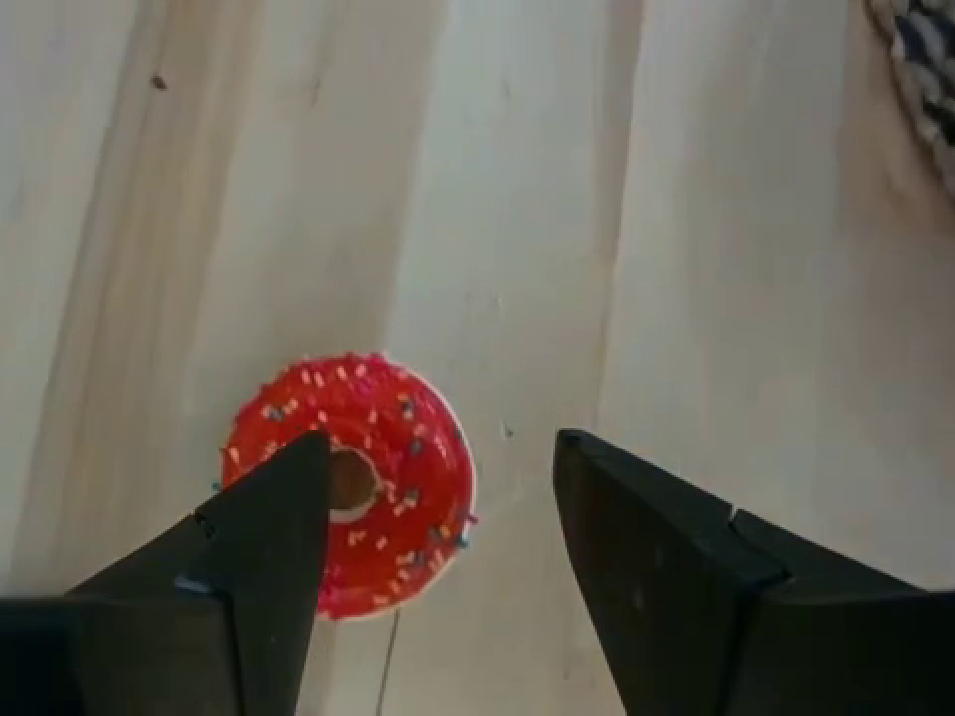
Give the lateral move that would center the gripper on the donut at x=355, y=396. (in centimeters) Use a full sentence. The left/right gap between the gripper fingers and the donut at x=355, y=396 measures 1.8 centimeters to the left.
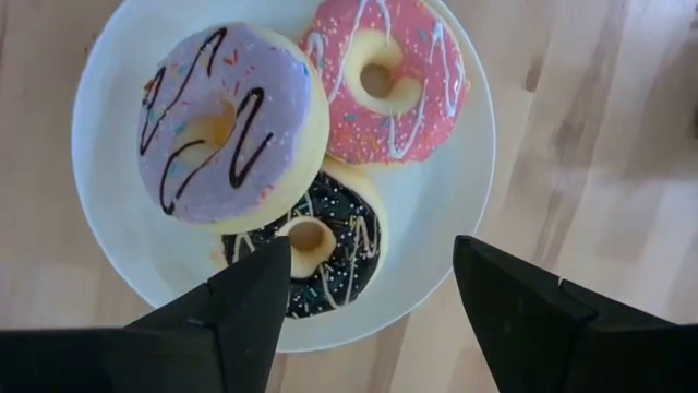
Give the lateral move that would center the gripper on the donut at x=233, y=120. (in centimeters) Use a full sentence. The left/right gap between the gripper fingers and the donut at x=233, y=120 measures 5.0 centimeters to the left.
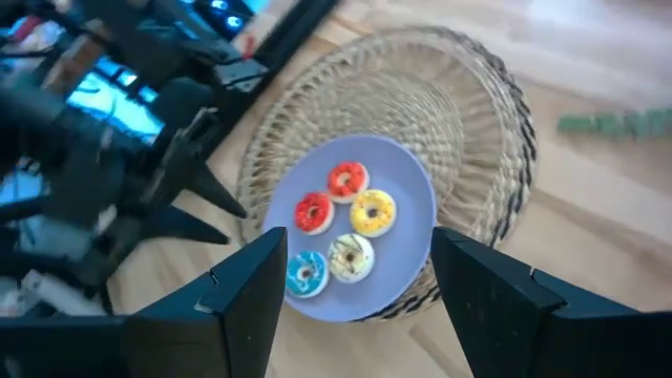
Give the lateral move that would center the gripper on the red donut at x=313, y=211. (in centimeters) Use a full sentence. The left/right gap between the gripper fingers and the red donut at x=313, y=211 measures 3.4 centimeters to the left.
